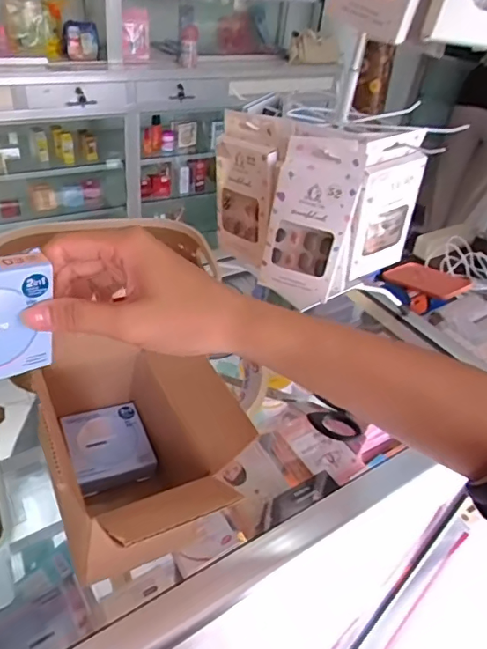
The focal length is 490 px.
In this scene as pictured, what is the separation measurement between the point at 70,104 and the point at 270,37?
1.13 meters

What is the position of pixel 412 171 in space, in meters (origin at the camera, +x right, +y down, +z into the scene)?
(0.155, -0.141, 0.453)

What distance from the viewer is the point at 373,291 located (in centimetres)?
61.9

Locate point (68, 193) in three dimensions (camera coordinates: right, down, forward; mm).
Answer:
(-651, -488, 1759)

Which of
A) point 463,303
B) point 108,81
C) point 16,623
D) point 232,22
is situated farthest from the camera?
point 232,22

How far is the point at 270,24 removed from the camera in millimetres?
2168

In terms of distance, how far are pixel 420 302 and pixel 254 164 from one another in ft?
2.19

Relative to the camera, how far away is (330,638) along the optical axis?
121.3 cm

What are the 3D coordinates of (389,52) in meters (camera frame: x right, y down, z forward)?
(0.679, -1.271, 2.265)

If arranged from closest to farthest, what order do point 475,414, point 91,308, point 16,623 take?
1. point 91,308
2. point 475,414
3. point 16,623

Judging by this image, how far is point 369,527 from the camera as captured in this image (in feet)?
3.79

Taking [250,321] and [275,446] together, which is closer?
[250,321]

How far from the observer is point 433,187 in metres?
2.47

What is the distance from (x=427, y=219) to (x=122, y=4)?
6.026 feet

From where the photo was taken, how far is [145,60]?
1732mm

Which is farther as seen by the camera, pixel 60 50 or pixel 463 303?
pixel 60 50

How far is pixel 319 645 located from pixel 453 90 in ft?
7.78

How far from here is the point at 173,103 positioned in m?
1.71

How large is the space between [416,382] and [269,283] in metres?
0.20

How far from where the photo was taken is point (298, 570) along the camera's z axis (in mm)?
1243

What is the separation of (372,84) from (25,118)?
1655 mm

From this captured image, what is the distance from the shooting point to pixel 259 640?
1.25m

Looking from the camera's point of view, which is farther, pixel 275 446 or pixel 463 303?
pixel 463 303
